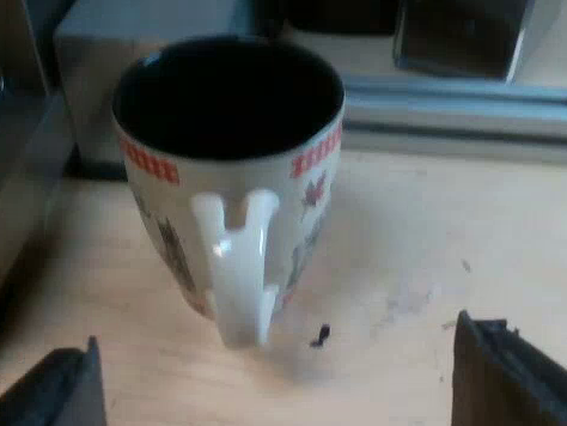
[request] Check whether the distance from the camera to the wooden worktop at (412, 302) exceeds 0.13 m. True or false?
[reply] True.
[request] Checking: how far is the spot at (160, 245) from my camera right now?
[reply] 27.2 cm.
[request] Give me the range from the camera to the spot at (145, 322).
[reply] 30.6 cm.
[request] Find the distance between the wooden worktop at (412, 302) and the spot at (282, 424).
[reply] 8.3 cm.
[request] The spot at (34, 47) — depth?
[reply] 32.5 cm.
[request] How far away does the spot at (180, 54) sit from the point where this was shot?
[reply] 28.3 cm.
